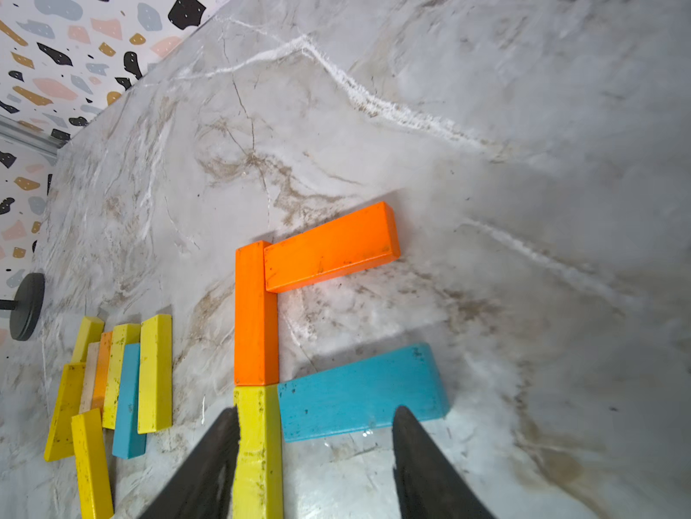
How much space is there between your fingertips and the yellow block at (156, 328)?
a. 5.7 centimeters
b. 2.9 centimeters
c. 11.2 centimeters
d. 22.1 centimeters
d
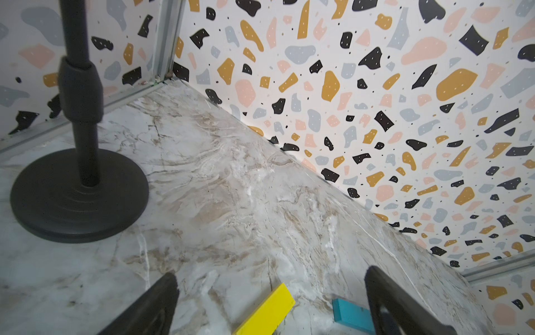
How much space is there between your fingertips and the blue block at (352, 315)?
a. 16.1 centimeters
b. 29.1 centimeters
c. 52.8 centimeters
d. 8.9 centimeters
b
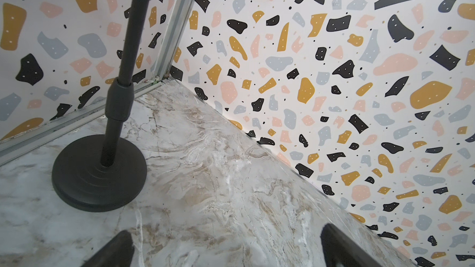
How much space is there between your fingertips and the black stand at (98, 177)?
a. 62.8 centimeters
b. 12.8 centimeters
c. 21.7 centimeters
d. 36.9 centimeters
c
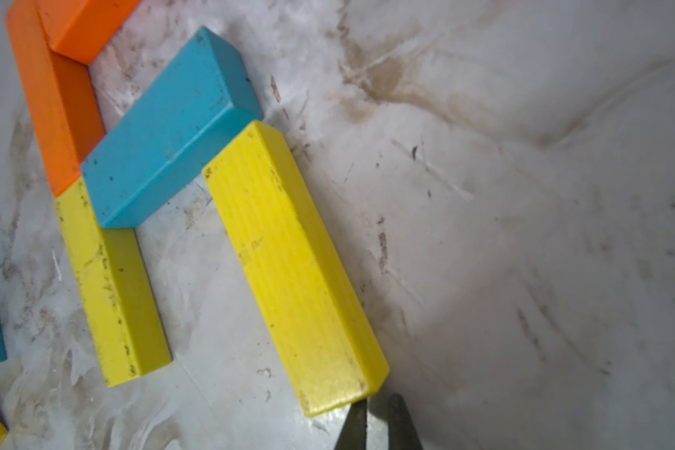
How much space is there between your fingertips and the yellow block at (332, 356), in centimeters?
2.6 centimeters.
